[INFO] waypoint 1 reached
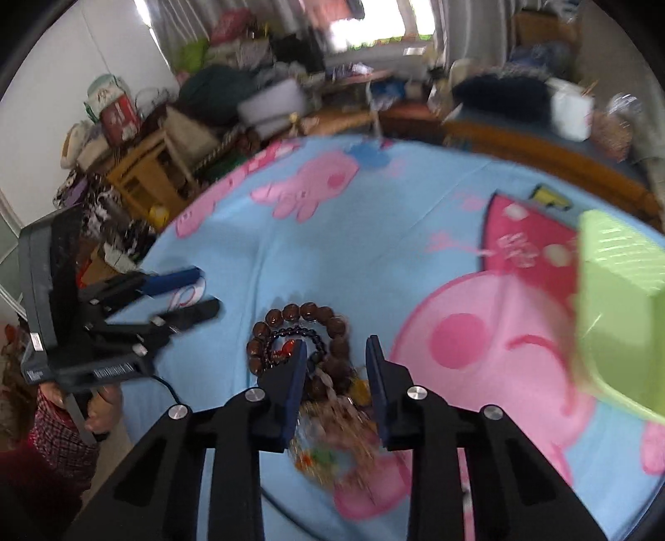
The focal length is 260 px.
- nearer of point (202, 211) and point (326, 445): Point (326, 445)
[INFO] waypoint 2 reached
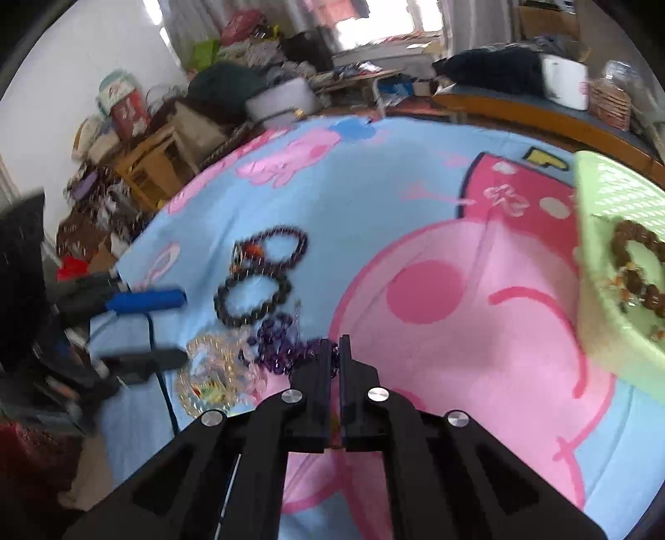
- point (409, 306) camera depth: 14 cm
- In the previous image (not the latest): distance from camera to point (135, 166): 94 cm
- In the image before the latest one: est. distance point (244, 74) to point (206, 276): 161 cm
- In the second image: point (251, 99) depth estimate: 121 cm
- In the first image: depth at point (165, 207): 117 cm
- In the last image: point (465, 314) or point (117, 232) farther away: Point (117, 232)
